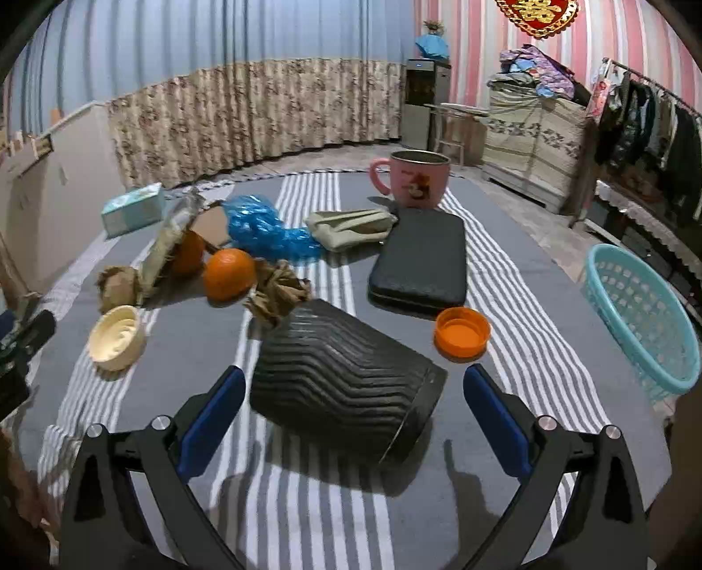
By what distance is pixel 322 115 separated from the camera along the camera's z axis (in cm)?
221.7

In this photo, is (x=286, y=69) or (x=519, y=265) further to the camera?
(x=286, y=69)

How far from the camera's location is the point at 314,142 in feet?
7.73

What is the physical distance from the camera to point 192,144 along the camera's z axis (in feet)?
5.57

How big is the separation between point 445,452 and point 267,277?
0.16 m

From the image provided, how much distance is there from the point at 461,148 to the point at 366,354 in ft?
8.58

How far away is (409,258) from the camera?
0.24 metres

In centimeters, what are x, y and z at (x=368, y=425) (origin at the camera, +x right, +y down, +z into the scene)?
(0.7, 5.6, 9.8)

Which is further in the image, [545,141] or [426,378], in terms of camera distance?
[545,141]

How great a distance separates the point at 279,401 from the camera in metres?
0.11

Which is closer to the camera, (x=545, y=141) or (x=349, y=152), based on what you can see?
(x=545, y=141)

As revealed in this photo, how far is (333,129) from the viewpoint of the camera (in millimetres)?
2364

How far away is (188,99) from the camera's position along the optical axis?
56.88 inches

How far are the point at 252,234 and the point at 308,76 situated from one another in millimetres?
2470

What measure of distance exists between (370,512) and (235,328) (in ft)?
0.52

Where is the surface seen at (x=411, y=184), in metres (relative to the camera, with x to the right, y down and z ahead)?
(0.072, -0.120, 0.304)

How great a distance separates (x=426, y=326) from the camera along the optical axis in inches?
7.72

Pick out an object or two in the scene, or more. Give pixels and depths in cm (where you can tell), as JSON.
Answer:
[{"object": "teal basket", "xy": [644, 315]}, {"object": "striped cloth", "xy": [507, 271], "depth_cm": 24.6}, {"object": "black ribbed cup", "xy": [343, 382], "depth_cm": 10.4}]
